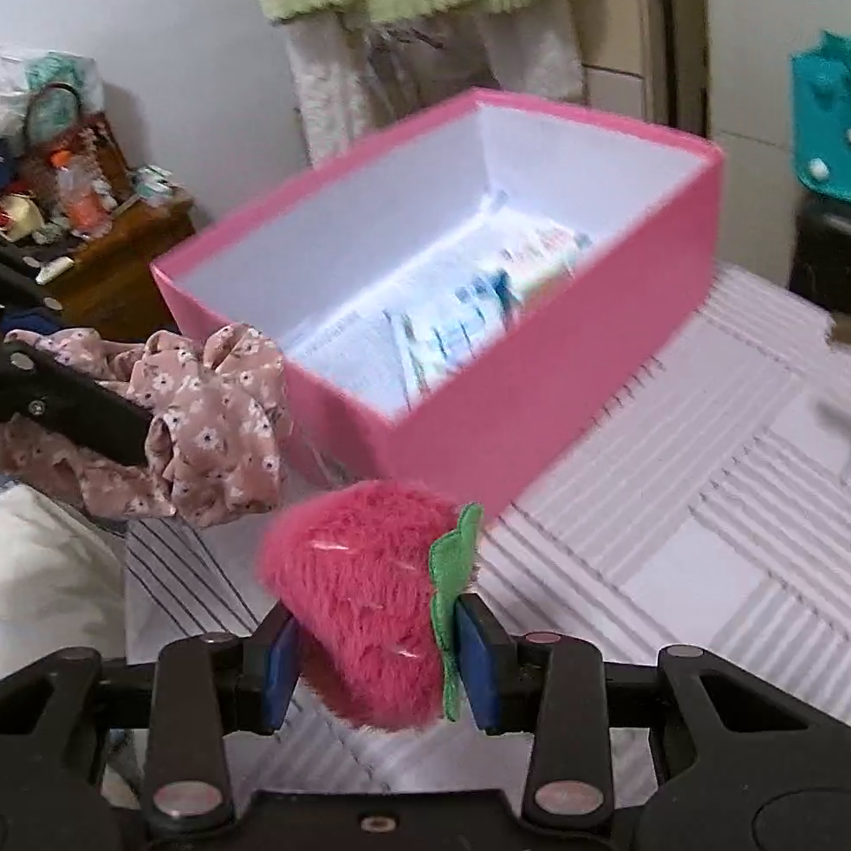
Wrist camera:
the fuzzy pink plush strawberry at (360,594) aperture needed: 4.1 centimetres
Euclidean the cluttered wooden nightstand at (68,229)–the scrunchie at (204,422): 110.5 centimetres
